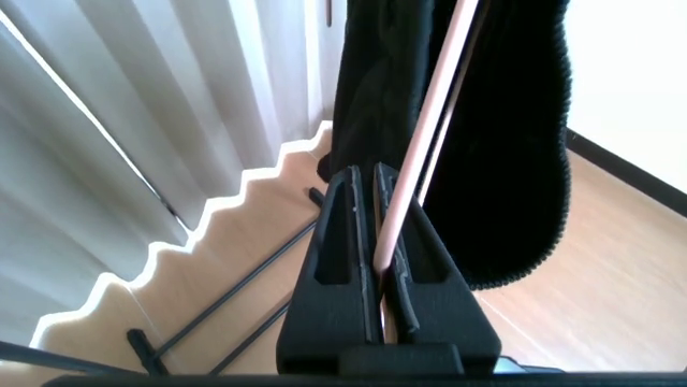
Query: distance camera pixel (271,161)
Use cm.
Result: 136.4 centimetres
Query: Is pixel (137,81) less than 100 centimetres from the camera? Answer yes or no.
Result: yes
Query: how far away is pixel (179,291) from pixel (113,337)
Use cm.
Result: 22.7 centimetres
